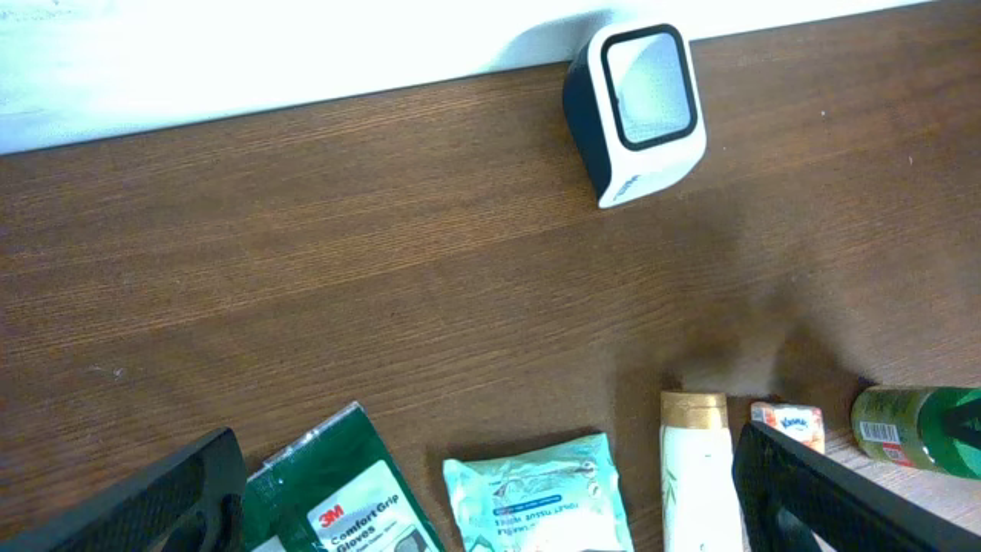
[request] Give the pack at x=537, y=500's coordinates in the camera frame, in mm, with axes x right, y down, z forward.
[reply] (31, 153, 340)
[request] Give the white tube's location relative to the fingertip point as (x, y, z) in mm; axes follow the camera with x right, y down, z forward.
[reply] (153, 144, 260)
